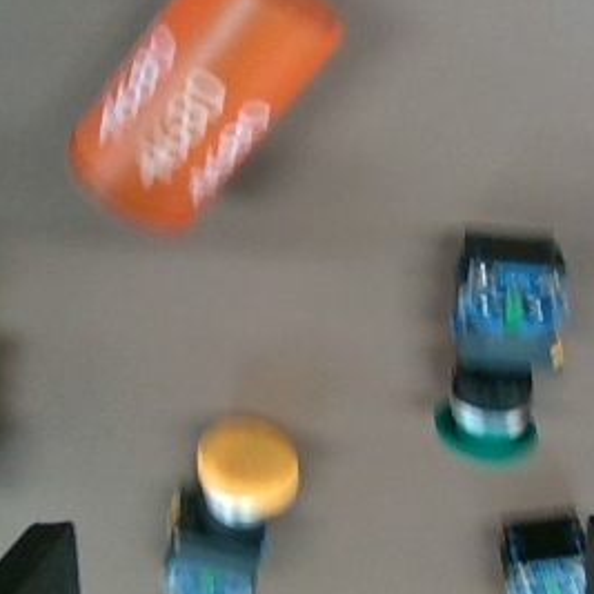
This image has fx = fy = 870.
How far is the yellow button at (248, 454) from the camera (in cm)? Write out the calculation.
Real size ≈ 4.0 cm
Endpoints: (248, 417), (248, 523)
Size in pixels = 523 − 417 = 106 px
Depth = focal length × real size / size in pixels = 870 × 4.0 / 106 = 32.8 cm
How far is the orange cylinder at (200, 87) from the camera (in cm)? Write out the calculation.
Real size ≈ 4.4 cm
Endpoints: (139, 42), (264, 135)
Size in pixels = √((264 − 139)² + (135 − 42)²) = 156 px
Depth = focal length × real size / size in pixels = 870 × 4.4 / 156 = 24.5 cm
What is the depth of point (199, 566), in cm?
33.2
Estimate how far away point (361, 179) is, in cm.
29.7
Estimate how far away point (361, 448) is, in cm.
34.8
